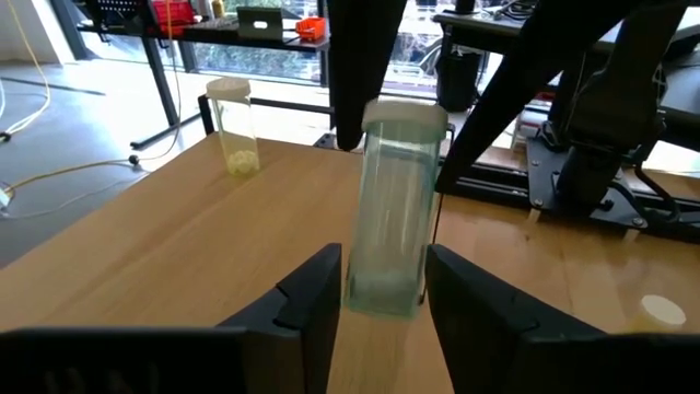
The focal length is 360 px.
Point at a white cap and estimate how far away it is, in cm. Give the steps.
Position in the image: (230, 89)
Edges: (206, 87), (249, 90)
Size in the image = √((249 - 206)² + (90 - 87)²) = 43 px
Physical size ≈ 2.6 cm
Distance = focal length · physical size / size in the image = 360 · 2.6 / 43 = 21.8 cm
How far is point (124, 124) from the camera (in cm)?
244.5
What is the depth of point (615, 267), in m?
0.387
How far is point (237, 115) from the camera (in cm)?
23.1
